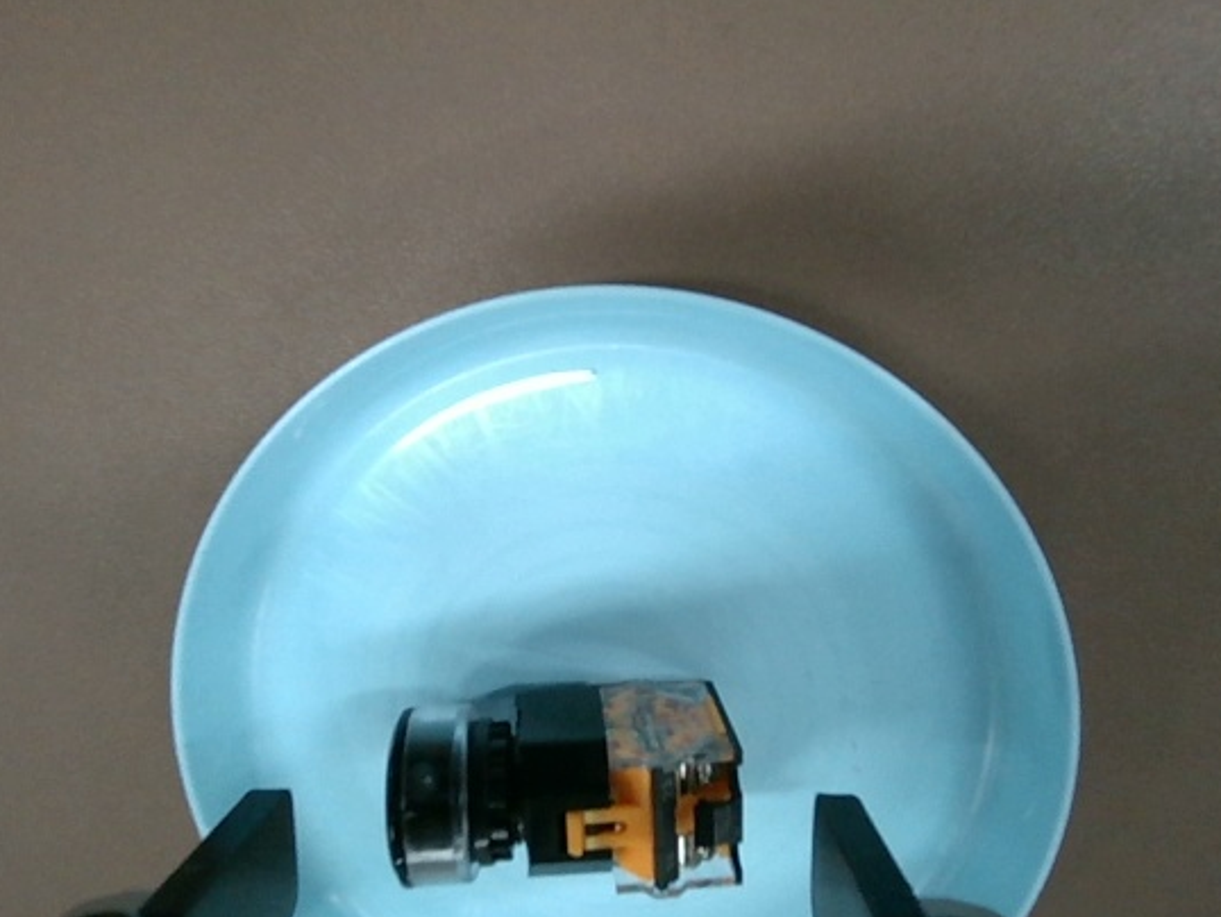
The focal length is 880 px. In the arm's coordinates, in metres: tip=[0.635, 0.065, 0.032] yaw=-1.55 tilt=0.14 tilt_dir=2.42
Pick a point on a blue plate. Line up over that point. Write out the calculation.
Blue plate: at (557, 475)
Where the gripper would land: (553, 840)
Gap right in the picture ≈ -0.003 m
Gap up in the picture ≈ 0.065 m
Picture right, in the arm's axes = (cos(yaw), sin(yaw)) = (cos(-1.55), sin(-1.55)) = (0.021, -1.000)
Picture up, in the arm's axes = (-sin(yaw), cos(yaw)) = (1.000, 0.021)
Move = gap right * picture right + gap up * picture up = -0.003 * (0.021, -1.000) + 0.065 * (1.000, 0.021) = (0.065, 0.004) m
Target = tip + move = (0.635, 0.065) + (0.065, 0.004) = (0.700, 0.069) m
Distance to move = sqrt(0.065^2 + 0.004^2) = 0.065 m
Lined up before moving (within 0.02 m)? 0.065 >= 0.02, so no
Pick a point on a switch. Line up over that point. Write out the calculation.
Switch: at (566, 781)
Where the gripper would land: (553, 840)
Gap right in the picture ≈ 0.002 m
Gap up in the picture ≈ 0.011 m
Picture right, in the arm's axes = (cos(yaw), sin(yaw)) = (cos(-1.55), sin(-1.55)) = (0.021, -1.000)
Picture up, in the arm's axes = (-sin(yaw), cos(yaw)) = (1.000, 0.021)
Move = gap right * picture right + gap up * picture up = 0.002 * (0.021, -1.000) + 0.011 * (1.000, 0.021) = (0.011, -0.002) m
Target = tip + move = (0.635, 0.065) + (0.011, -0.002) = (0.646, 0.063) m
Distance to move = sqrt(0.011^2 + (-0.002)^2) = 0.011 m
Lined up before moving (within 0.02 m)? 0.011 < 0.02, so yes
